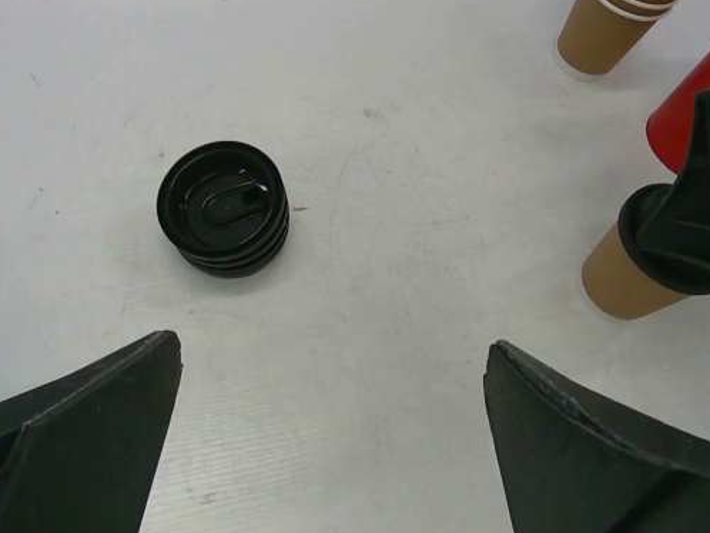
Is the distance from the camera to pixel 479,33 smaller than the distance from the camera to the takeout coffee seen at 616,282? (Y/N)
N
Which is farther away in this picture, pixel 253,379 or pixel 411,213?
Pixel 411,213
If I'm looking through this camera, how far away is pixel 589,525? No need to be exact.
Approx. 83 millimetres
